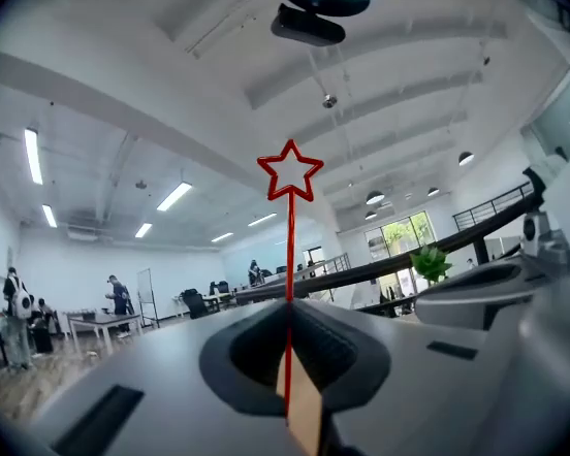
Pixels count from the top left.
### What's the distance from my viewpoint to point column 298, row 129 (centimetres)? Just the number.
285.2

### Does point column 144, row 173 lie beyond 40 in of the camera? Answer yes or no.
yes

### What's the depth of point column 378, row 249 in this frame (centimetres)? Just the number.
542.6

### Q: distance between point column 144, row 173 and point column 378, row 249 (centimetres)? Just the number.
743.1

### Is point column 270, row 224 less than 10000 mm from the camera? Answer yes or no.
yes

